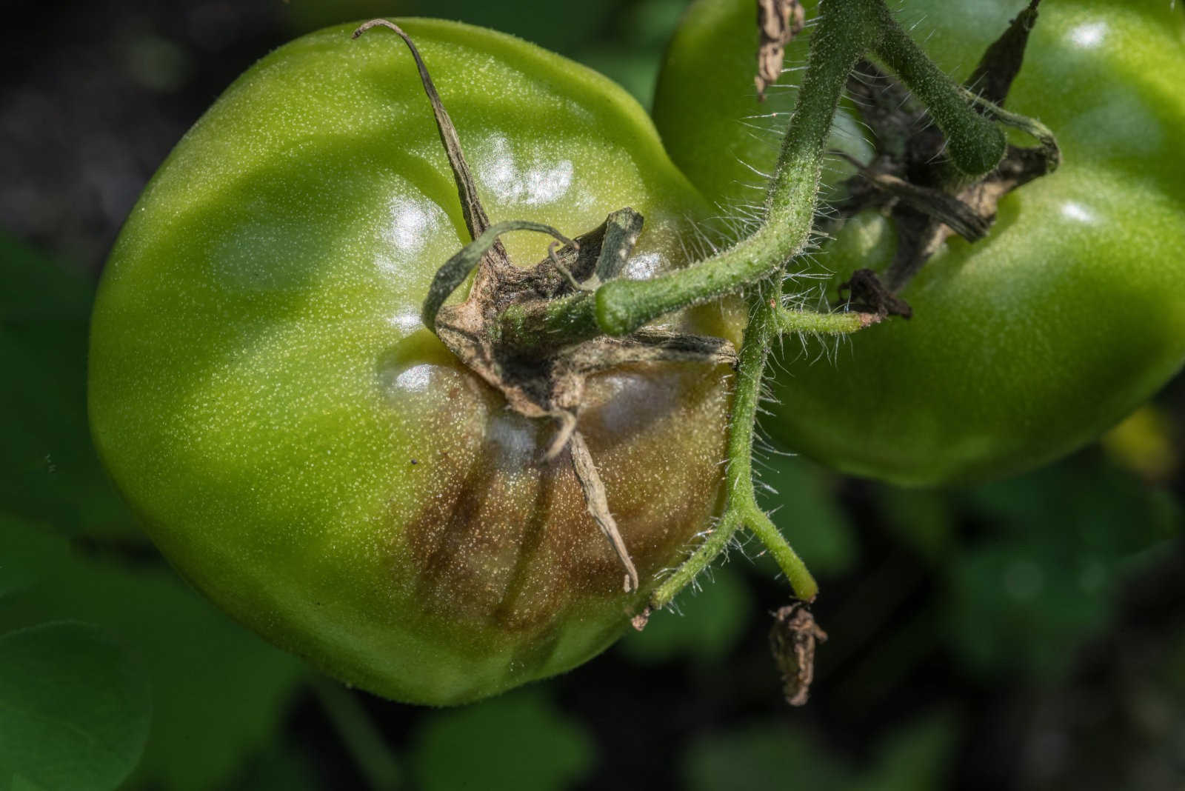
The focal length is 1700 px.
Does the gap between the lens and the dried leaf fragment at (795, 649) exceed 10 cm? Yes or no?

yes

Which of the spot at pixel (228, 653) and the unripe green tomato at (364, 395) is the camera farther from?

spot at pixel (228, 653)

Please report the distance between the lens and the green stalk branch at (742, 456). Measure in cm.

17.5

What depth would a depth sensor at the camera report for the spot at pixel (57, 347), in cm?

22.1

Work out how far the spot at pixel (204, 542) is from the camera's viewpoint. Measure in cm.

17.0

